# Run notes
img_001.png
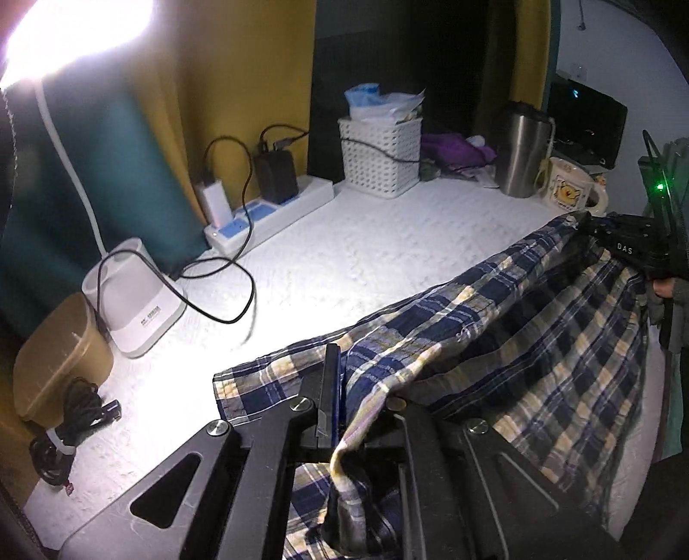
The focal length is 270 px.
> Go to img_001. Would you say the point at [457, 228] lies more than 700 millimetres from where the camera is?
No.
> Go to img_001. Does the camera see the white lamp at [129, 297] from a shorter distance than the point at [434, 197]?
Yes.
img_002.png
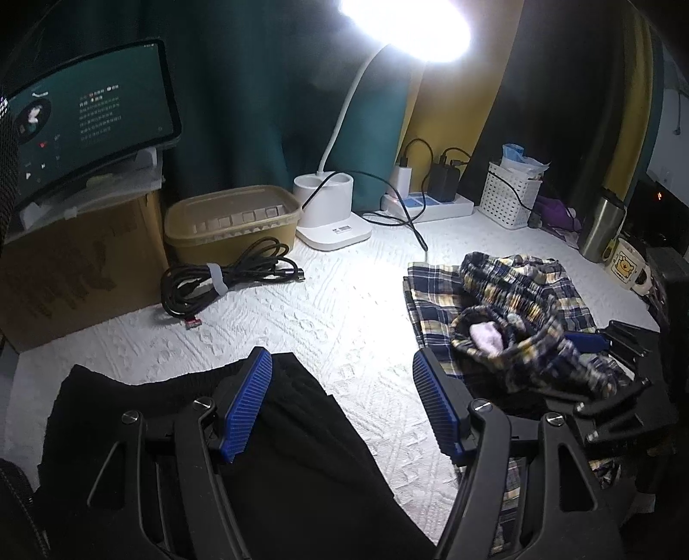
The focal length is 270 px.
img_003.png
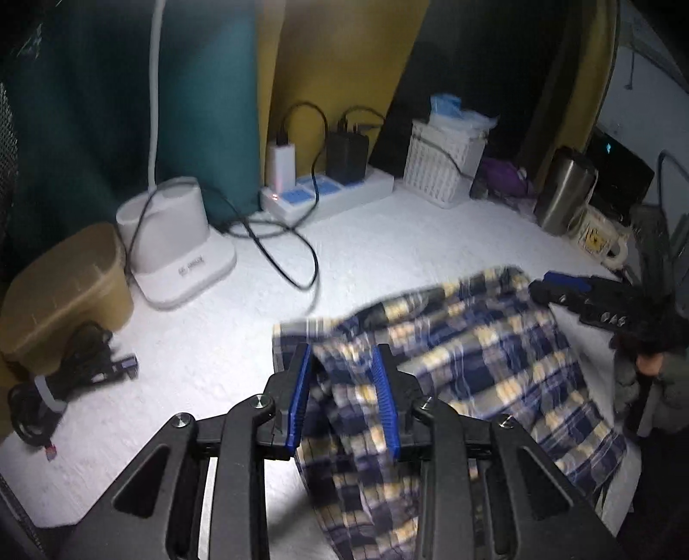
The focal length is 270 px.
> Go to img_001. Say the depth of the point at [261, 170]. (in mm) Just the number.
302
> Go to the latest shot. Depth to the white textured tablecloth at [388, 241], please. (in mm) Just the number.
296
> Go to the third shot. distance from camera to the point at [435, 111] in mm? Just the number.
283
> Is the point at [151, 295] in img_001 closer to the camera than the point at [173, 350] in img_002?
No.
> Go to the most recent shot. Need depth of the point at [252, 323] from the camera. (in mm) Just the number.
199
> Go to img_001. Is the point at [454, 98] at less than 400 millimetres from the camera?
No.
